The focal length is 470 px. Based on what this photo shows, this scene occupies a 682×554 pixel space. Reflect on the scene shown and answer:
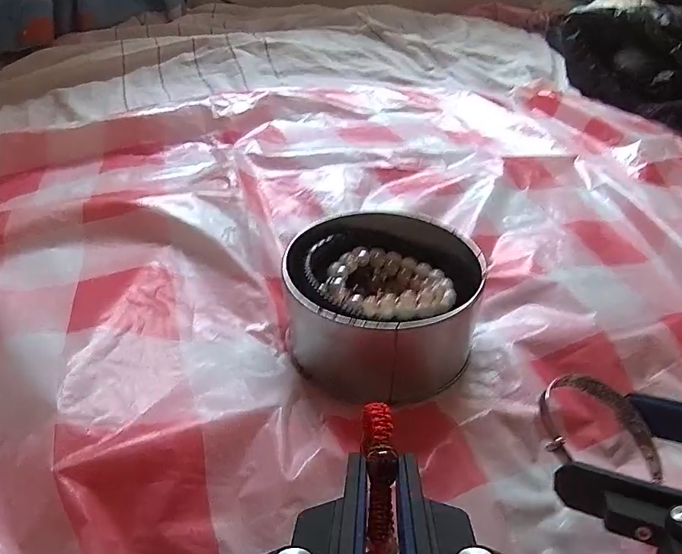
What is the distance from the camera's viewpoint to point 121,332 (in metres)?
0.194

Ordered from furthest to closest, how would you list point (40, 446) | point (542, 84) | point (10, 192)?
point (542, 84)
point (10, 192)
point (40, 446)

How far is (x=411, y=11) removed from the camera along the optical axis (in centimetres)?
88.0

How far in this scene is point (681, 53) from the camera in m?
0.591

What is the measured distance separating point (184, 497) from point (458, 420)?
4.70 inches

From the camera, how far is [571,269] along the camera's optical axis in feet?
0.922

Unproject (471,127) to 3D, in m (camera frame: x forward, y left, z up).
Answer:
(0.499, -0.143, 0.172)

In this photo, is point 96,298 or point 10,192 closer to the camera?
point 96,298

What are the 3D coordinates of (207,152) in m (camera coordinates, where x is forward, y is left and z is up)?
(0.381, 0.113, 0.108)

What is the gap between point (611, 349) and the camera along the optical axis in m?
0.226

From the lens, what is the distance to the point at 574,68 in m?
0.732

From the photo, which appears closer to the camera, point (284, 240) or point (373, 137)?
point (284, 240)

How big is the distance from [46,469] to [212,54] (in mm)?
645

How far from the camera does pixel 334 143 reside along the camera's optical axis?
41.2cm

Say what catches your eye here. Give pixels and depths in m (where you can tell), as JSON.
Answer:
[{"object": "red-and-white checked plastic sheet", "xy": [73, 327], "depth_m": 0.188}, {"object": "red cord bracelet", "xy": [379, 510]}, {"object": "round metal tin", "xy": [385, 342], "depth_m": 0.188}, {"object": "bangle", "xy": [603, 414]}, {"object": "pearl bracelet", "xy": [401, 289]}]

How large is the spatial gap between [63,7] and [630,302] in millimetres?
923

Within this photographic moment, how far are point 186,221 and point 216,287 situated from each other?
0.054 meters

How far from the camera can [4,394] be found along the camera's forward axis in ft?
0.505
